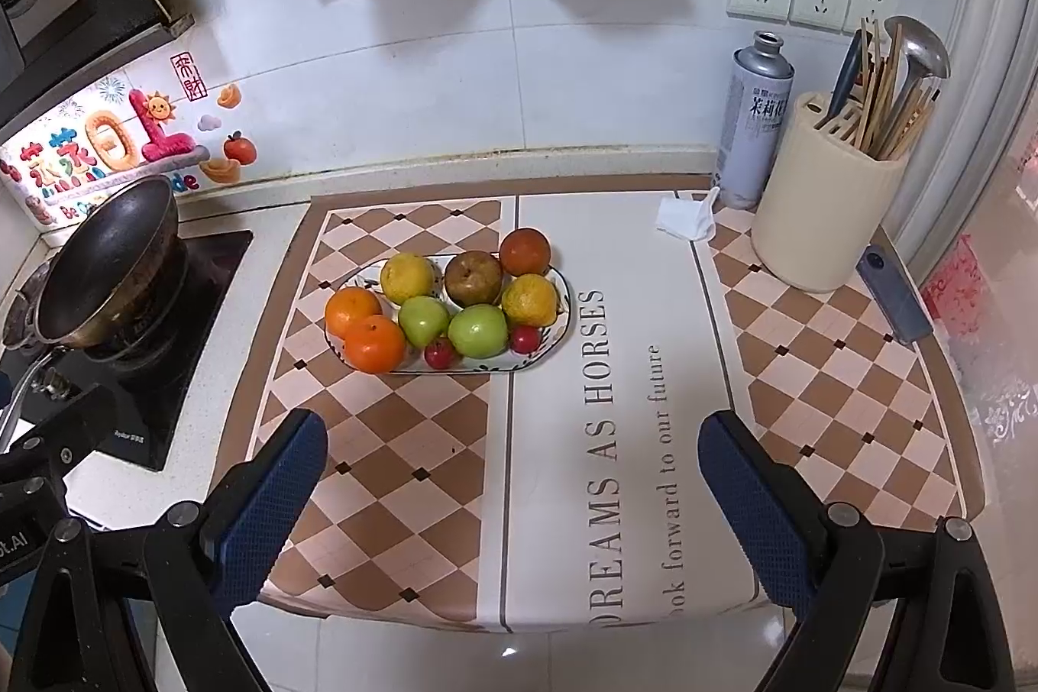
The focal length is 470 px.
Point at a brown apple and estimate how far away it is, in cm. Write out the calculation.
Position in the image: (473, 274)
Endpoints: (445, 282), (502, 274)
Size in pixels = sqrt((502 - 445)**2 + (282 - 274)**2) = 58 px
Actual size ~ 6.2 cm
Distance from the camera = focal length * actual size / size in pixels = 470 * 6.2 / 58 = 50.2 cm
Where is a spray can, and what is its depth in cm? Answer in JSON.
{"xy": [762, 78], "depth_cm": 45.6}
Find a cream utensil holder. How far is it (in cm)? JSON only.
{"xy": [826, 198], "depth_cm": 41.4}
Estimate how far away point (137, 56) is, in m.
0.407
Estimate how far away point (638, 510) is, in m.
0.382
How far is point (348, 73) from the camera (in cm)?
55.9
